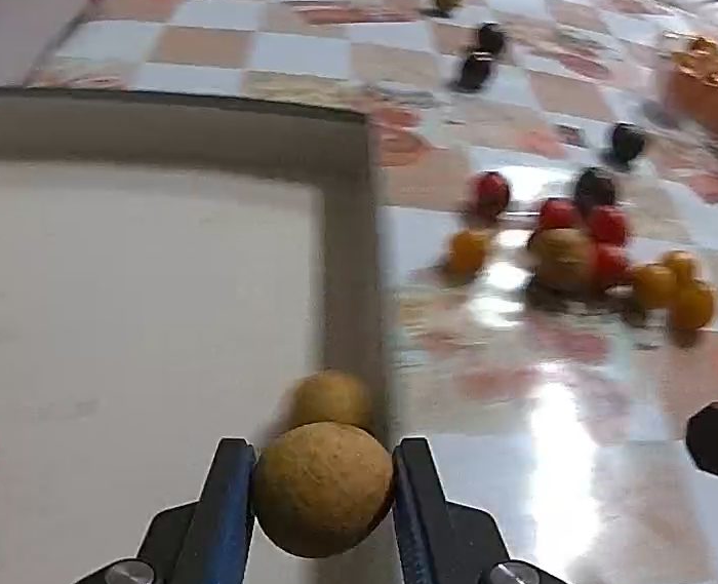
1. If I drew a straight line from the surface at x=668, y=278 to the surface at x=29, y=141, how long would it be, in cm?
31.7 centimeters
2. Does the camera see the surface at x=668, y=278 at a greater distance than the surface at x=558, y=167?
no
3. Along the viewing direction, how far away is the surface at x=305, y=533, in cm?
10.3 centimeters
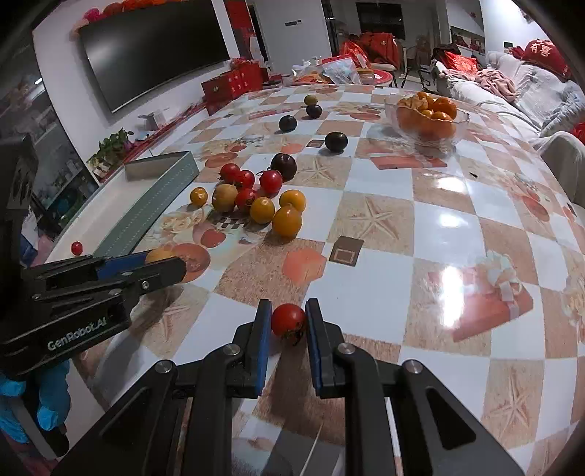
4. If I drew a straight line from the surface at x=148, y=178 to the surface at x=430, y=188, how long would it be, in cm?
39.5 centimeters
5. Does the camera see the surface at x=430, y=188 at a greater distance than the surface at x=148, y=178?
no
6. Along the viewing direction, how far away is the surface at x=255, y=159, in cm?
26.5 centimeters
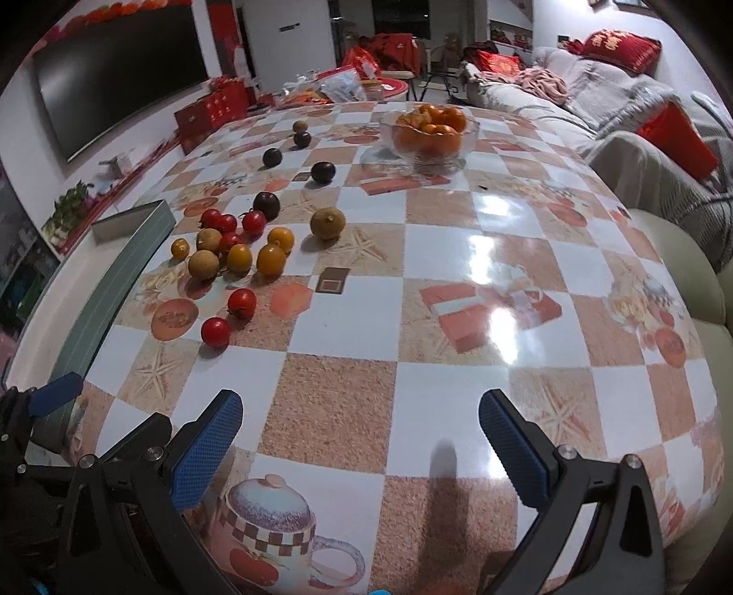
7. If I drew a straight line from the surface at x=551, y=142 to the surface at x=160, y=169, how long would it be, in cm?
236.4 centimeters
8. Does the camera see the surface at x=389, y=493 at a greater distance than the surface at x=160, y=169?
no
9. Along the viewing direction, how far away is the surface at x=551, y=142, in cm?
35.9 centimeters
